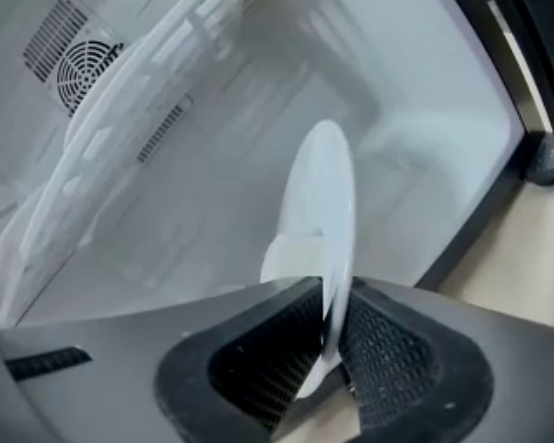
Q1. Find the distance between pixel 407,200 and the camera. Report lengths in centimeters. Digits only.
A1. 15.0

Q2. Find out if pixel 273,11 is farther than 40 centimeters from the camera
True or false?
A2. False.

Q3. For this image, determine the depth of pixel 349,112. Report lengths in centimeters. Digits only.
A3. 27.1

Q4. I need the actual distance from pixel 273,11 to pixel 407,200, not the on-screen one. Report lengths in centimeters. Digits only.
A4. 20.4

